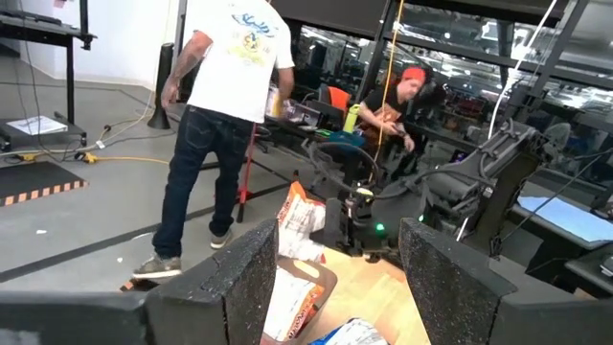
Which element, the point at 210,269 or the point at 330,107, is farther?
the point at 330,107

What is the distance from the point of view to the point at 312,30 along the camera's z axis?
3.64 m

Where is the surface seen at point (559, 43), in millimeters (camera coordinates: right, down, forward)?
(2248, -1184, 2750)

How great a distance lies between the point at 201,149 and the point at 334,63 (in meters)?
2.50

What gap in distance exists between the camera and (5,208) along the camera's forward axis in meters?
1.76

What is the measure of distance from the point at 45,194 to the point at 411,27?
3551 mm

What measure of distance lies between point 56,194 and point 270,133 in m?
2.37

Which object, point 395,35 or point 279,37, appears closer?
point 279,37

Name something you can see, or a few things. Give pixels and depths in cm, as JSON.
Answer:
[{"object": "person", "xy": [230, 105], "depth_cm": 155.0}, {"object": "packet", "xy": [302, 219], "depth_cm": 51.4}]

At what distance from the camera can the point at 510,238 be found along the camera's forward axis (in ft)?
3.61

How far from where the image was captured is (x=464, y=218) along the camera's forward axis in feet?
1.38

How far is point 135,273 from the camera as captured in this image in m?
1.59

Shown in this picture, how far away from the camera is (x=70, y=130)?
2.52 m

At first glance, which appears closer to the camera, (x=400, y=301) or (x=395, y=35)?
(x=400, y=301)

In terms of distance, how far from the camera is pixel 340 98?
2.83 metres

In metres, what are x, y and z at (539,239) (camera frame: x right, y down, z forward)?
(0.790, 0.218, 1.051)

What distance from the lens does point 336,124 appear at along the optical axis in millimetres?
2588

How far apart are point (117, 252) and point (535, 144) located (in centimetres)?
194.1
